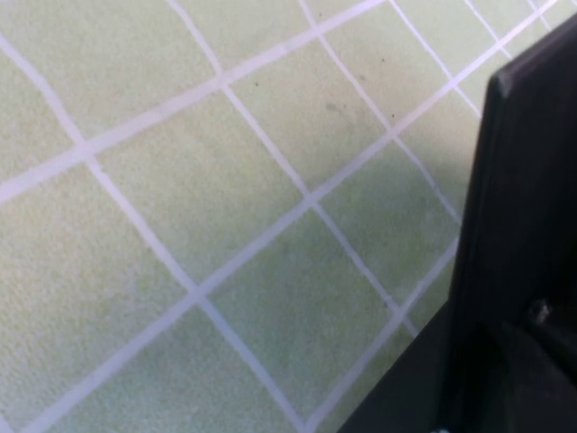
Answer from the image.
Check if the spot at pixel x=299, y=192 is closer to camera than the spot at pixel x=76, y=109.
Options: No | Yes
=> No
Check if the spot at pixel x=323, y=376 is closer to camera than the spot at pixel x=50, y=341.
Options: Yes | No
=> No
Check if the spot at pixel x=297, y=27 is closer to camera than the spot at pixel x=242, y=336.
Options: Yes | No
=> No
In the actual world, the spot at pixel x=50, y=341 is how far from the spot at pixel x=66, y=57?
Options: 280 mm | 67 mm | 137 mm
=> 67 mm
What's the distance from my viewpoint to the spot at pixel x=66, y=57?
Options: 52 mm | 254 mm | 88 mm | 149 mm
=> 149 mm
